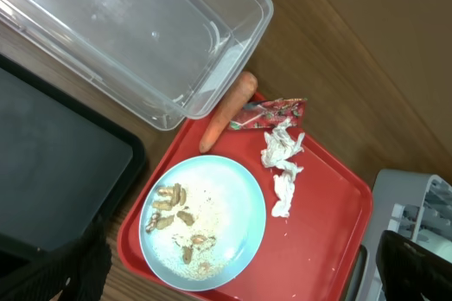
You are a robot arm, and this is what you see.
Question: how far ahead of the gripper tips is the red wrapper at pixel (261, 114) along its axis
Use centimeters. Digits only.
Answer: 34.1

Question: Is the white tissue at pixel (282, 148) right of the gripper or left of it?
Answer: right

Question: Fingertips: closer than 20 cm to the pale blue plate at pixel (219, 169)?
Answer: No

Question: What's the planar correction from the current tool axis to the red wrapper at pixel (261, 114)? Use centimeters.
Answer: right by 2.8 / down by 7.5

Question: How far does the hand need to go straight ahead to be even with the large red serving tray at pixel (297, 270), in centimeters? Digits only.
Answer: 26.7

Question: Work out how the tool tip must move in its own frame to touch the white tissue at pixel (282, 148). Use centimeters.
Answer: right by 6.1 / down by 12.8 / forward by 32.9

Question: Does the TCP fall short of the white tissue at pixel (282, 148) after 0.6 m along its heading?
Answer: No

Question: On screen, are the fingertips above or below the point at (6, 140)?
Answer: Below

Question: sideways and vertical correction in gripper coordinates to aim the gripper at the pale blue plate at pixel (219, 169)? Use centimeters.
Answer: left by 3.5 / down by 13.8

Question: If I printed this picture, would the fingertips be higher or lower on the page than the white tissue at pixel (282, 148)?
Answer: Lower

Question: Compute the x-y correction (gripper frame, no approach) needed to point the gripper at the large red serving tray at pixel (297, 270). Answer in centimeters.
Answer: right by 9.3 / down by 33.1

